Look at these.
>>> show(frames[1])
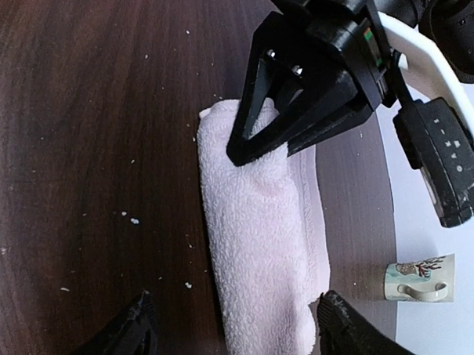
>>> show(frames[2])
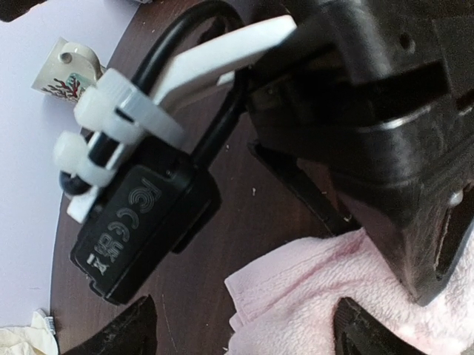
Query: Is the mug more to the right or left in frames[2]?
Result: Left.
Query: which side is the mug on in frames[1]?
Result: Right.
